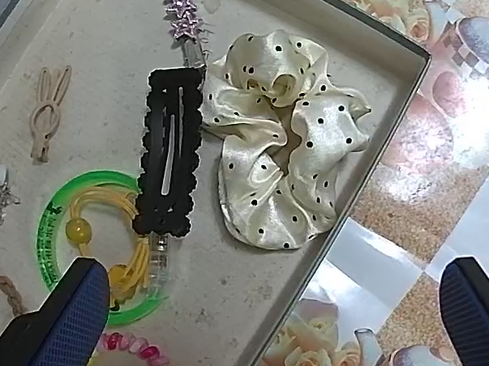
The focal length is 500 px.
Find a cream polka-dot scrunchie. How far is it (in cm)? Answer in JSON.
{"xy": [275, 103], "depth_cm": 21.5}
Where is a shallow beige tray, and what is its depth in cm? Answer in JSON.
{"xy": [90, 11], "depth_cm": 27.2}
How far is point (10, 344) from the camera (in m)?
0.078
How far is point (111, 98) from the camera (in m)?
0.258
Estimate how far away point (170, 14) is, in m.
0.266
